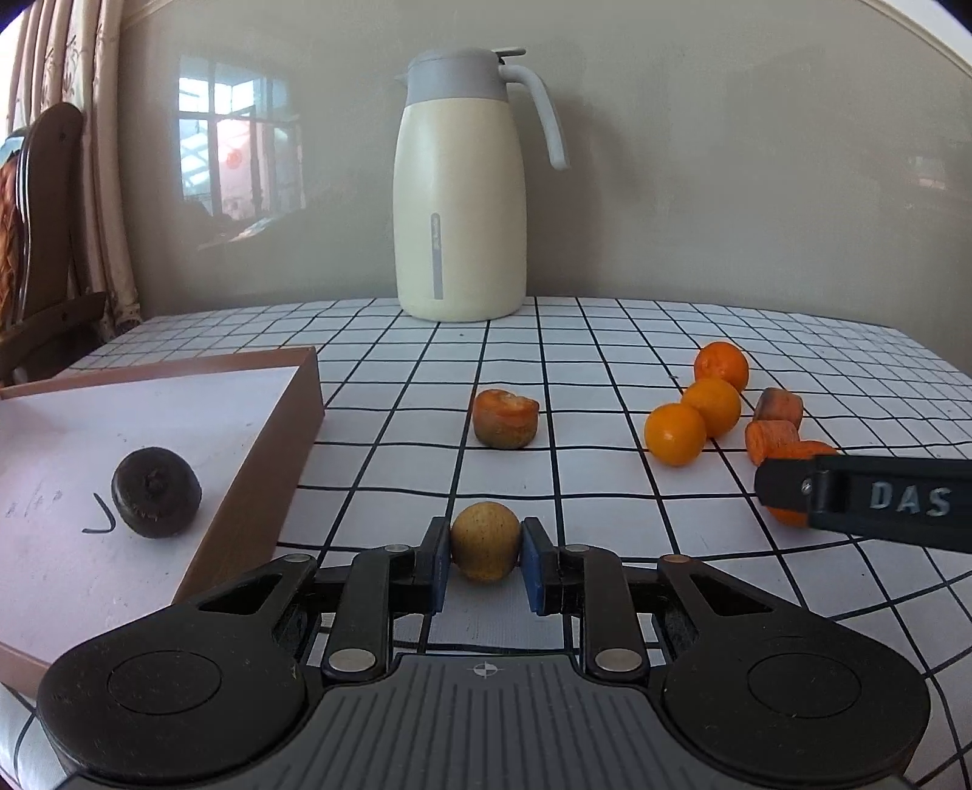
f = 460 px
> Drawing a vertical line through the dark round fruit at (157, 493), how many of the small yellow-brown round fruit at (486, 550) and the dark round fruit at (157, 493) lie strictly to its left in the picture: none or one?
none
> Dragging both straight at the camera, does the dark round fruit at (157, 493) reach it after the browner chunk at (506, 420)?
no
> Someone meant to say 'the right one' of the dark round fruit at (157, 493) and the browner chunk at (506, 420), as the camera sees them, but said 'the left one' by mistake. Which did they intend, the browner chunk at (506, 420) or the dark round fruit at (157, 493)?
the browner chunk
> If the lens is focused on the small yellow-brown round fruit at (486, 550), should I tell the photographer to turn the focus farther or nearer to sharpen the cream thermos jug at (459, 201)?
farther
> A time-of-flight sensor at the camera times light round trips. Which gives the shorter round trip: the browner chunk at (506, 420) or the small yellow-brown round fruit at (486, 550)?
the small yellow-brown round fruit
